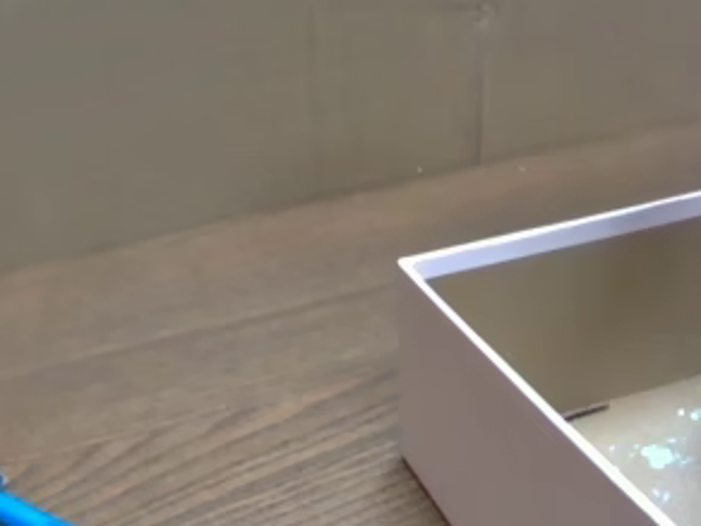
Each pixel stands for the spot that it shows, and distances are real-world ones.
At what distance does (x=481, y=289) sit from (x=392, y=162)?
346 mm

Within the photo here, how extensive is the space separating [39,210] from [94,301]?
0.327ft

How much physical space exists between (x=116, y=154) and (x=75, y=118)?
0.041 meters

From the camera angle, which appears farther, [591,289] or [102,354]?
[102,354]

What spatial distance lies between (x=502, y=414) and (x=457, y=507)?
0.237 feet

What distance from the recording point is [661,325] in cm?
39.5

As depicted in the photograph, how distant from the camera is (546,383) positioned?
0.378 m

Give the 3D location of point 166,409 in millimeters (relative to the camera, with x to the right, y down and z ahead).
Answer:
(-99, 79, 408)

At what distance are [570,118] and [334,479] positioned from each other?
47.1cm

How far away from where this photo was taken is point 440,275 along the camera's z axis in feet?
1.073

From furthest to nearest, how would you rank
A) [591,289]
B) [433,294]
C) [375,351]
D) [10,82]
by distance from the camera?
1. [10,82]
2. [375,351]
3. [591,289]
4. [433,294]

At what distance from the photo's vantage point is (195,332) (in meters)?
0.478

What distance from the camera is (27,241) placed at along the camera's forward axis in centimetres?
57.2

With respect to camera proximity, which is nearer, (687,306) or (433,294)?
(433,294)

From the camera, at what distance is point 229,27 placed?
1.875ft

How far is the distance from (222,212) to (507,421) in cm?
41.0

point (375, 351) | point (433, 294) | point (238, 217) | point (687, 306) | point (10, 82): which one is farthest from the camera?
point (238, 217)

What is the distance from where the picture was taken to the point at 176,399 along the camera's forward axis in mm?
416

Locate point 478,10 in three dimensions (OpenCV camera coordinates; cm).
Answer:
(9.7, -19.7, 64.5)

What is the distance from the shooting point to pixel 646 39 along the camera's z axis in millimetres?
718

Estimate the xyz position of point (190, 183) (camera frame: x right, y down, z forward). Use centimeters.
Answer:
(-12.7, -6.2, 60.7)

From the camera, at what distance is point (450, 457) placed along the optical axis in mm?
313

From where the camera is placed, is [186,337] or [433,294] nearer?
[433,294]
